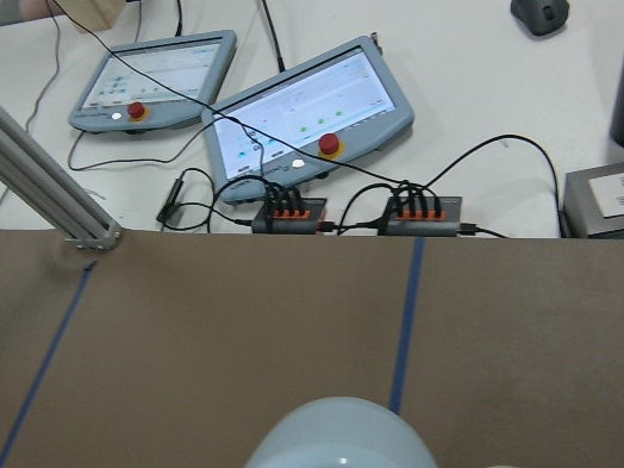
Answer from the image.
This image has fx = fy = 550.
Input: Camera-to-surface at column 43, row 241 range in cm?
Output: 72.9 centimetres
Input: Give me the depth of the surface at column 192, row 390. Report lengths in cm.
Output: 54.6 centimetres
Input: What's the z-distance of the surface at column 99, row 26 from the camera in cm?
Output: 121.0 centimetres
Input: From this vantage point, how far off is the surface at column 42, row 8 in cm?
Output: 136.5 centimetres
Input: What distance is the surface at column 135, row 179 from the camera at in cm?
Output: 90.4 centimetres
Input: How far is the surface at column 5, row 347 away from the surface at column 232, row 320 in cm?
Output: 29.8 centimetres
